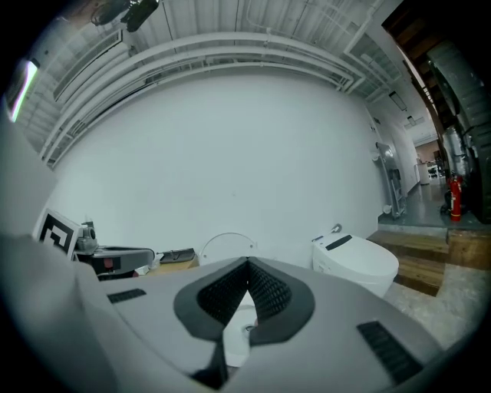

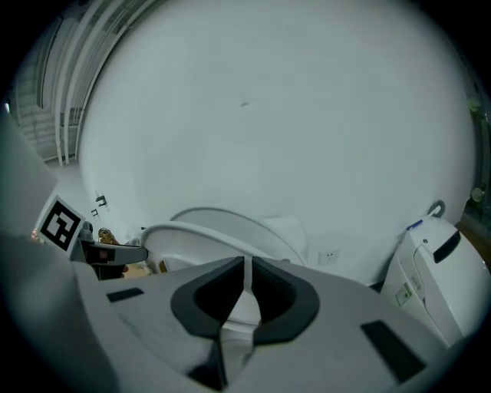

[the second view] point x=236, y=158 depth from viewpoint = 35 centimetres
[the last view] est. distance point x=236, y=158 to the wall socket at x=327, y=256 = 52 centimetres
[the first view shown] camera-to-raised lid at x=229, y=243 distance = 64 centimetres
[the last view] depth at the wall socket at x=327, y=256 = 39 centimetres
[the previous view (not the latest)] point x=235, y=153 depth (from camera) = 91 centimetres
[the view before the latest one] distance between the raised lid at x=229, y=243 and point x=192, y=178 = 58 centimetres
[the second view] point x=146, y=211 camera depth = 57 centimetres
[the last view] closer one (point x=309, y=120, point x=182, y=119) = point x=309, y=120
